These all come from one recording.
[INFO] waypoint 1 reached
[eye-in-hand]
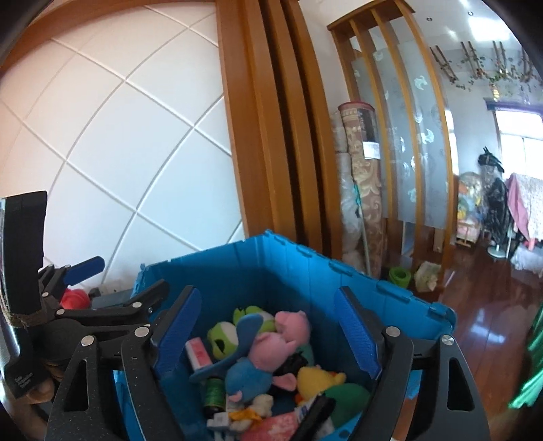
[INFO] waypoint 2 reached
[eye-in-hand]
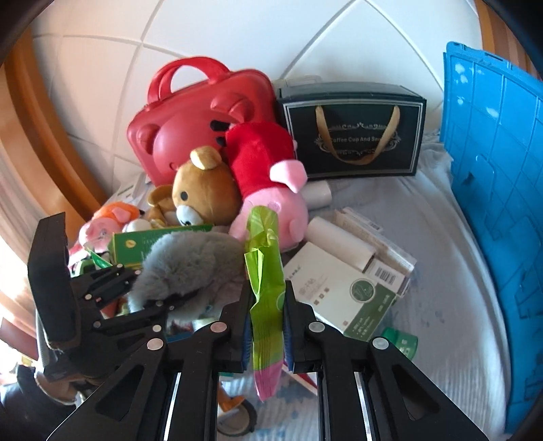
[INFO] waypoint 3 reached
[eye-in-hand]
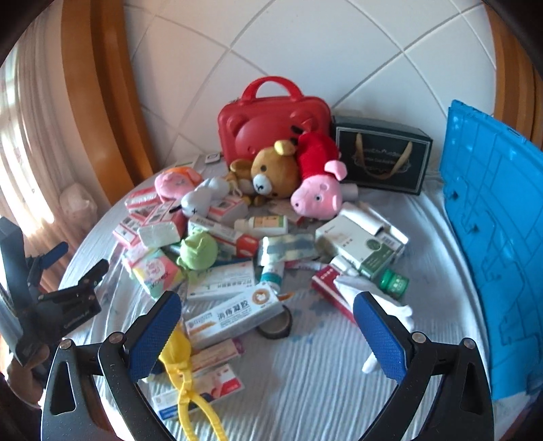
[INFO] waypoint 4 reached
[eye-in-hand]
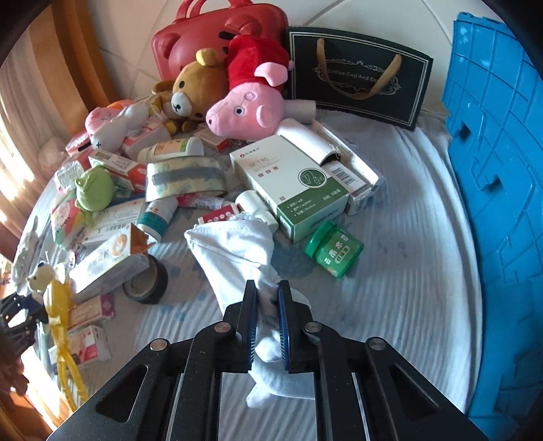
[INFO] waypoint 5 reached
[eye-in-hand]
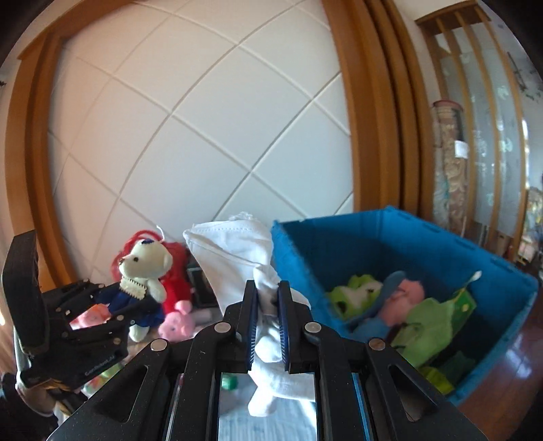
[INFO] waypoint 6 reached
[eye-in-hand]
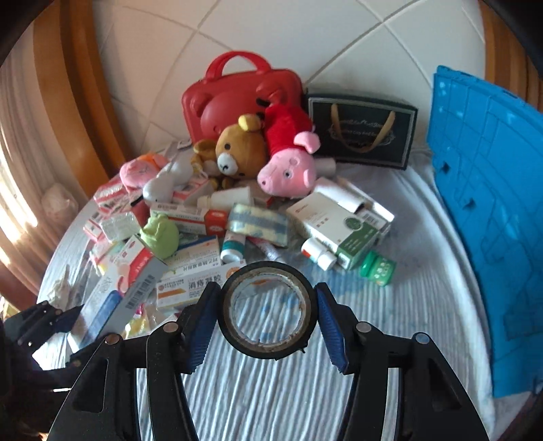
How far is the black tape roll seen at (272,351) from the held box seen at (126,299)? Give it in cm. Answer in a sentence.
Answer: The distance from the black tape roll seen at (272,351) to the held box seen at (126,299) is 11.6 cm.
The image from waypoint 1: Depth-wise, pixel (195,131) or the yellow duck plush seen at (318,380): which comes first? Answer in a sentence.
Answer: Comparing how far pixel (195,131) and the yellow duck plush seen at (318,380) are from the camera, the nearer is the yellow duck plush seen at (318,380).
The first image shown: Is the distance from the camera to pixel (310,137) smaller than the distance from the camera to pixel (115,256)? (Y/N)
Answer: N
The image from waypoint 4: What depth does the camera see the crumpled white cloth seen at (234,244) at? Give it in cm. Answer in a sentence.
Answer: Relative to the camera, the crumpled white cloth seen at (234,244) sits at a depth of 14.0 cm.
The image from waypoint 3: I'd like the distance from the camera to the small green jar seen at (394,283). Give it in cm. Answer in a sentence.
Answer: The distance from the camera to the small green jar seen at (394,283) is 27.9 cm.
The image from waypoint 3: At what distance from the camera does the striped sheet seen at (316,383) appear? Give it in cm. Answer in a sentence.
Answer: Relative to the camera, the striped sheet seen at (316,383) sits at a depth of 22.3 cm.
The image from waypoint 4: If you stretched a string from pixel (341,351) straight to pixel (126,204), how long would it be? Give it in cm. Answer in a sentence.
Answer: Between pixel (341,351) and pixel (126,204), the distance is 31.2 cm.
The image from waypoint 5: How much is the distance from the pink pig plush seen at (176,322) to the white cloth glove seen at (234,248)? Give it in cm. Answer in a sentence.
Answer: The segment joining the pink pig plush seen at (176,322) and the white cloth glove seen at (234,248) has a length of 51.4 cm.
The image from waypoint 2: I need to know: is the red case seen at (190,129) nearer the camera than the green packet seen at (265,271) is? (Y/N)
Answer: N
